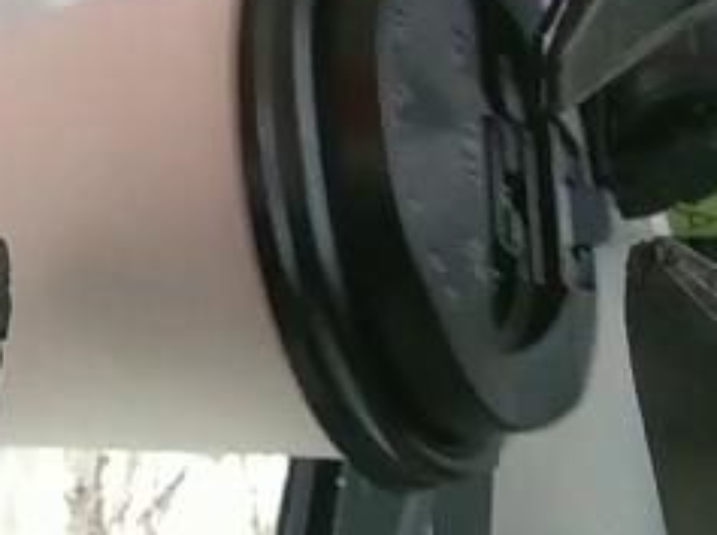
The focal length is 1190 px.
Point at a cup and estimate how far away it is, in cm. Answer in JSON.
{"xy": [288, 194], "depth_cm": 13.8}
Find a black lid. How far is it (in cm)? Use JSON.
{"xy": [431, 210], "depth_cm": 14.6}
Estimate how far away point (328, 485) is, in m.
0.369
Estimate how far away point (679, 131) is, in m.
0.424
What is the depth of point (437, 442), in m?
0.156
